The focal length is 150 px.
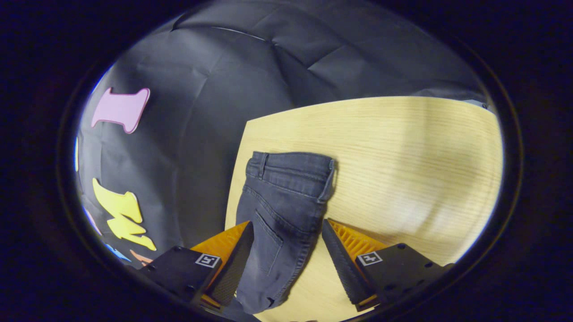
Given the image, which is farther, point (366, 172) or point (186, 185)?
point (186, 185)

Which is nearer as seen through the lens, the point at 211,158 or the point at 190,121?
the point at 190,121

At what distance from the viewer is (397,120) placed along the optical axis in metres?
0.097

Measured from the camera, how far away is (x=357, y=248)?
3.08 inches

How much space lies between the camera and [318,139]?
7.07 inches

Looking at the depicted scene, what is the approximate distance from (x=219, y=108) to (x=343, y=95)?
0.614 meters

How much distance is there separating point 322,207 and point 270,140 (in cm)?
19.9

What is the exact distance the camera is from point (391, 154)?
100 mm

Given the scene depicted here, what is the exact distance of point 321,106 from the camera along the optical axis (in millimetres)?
184

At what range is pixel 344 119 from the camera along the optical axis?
150 millimetres

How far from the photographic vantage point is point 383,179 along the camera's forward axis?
0.103 meters

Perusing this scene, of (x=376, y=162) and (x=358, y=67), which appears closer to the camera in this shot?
(x=376, y=162)

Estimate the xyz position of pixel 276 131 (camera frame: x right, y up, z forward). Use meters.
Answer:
(-0.022, 0.074, 0.277)

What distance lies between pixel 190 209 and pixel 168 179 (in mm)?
143

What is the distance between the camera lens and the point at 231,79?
0.408 m

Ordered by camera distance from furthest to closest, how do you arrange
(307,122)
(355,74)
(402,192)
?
1. (355,74)
2. (307,122)
3. (402,192)

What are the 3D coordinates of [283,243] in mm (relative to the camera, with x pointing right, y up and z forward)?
(-6, -114, 157)

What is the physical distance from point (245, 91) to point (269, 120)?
25.2 cm

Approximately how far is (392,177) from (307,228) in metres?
0.104

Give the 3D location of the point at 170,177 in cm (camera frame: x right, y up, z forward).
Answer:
(-36.6, -4.6, 33.9)

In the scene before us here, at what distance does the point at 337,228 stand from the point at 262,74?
0.573m

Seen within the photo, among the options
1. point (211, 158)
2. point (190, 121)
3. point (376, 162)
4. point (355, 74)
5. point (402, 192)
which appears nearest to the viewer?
point (402, 192)

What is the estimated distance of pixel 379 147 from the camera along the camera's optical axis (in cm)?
11.2
